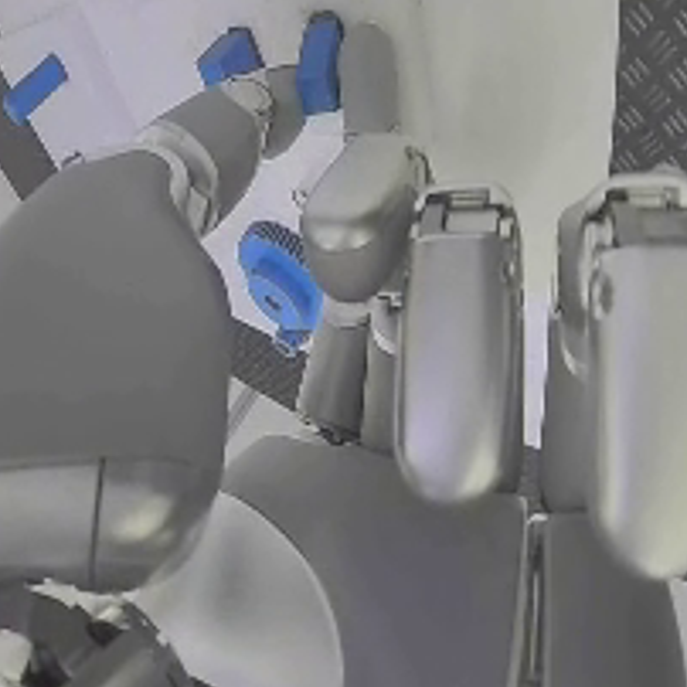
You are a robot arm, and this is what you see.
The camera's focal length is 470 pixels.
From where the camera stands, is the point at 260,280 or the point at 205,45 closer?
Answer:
The point at 205,45
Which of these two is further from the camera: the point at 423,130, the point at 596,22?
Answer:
The point at 423,130
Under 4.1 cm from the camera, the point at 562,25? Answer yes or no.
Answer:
No
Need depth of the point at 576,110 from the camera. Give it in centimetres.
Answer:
About 10.7 cm
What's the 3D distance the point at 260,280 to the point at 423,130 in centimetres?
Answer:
About 11.5 cm
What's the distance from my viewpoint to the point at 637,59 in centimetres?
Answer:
About 9.8 cm
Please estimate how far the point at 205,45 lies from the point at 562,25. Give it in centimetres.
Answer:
About 12.1 cm
